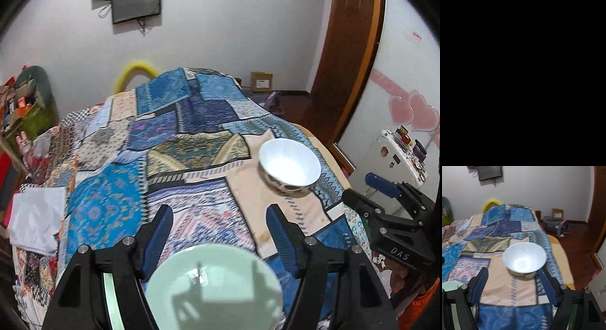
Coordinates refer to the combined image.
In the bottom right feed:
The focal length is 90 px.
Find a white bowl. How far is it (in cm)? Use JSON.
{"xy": [524, 258], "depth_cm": 33.2}
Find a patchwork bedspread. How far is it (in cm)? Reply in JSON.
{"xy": [500, 232], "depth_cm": 53.6}
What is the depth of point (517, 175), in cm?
108.7
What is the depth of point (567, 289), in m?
0.065
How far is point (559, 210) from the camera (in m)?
1.197
